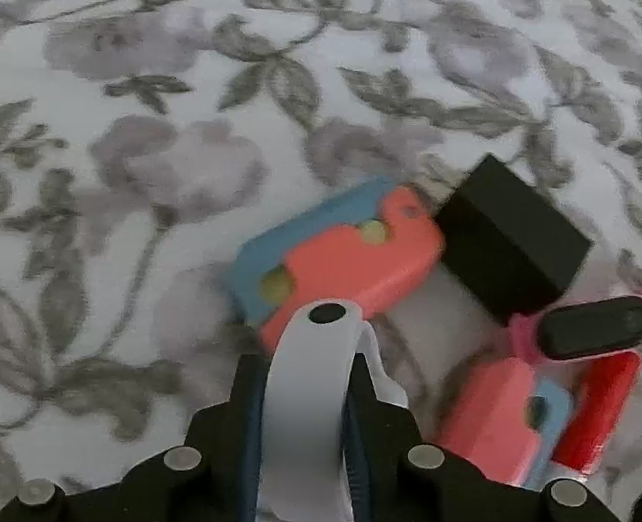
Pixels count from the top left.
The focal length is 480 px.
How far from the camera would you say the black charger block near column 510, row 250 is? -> That's 14.3 cm.
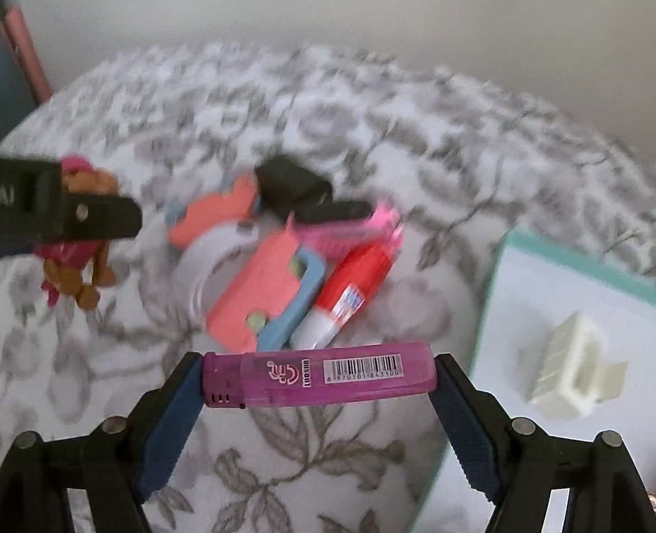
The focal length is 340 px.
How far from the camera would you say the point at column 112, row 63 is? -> That's 54.9 cm.
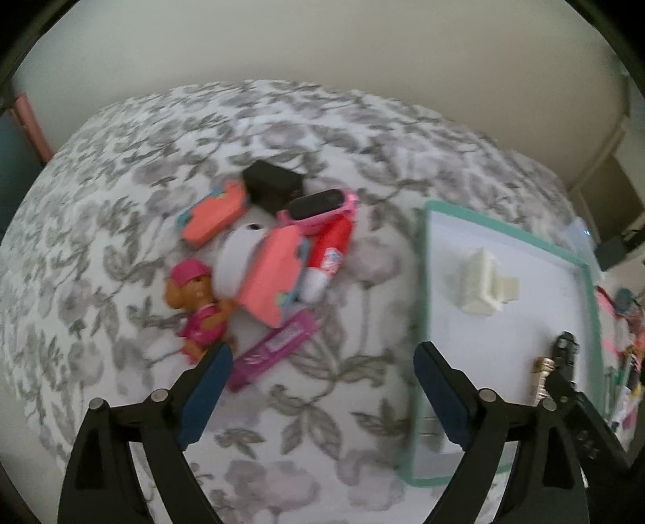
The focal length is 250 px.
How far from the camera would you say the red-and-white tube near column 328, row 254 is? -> That's 18.1 cm.
